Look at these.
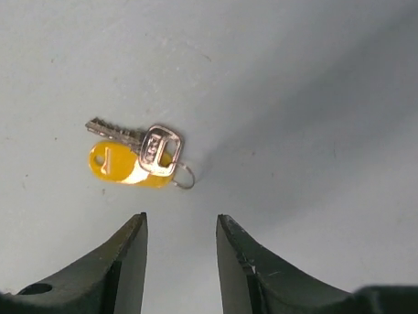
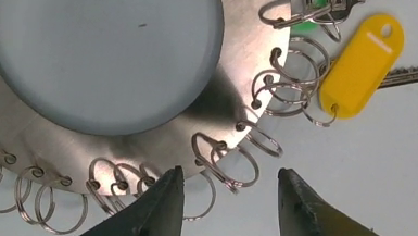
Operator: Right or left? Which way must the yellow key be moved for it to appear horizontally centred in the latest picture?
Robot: left
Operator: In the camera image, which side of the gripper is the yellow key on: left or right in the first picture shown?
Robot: left
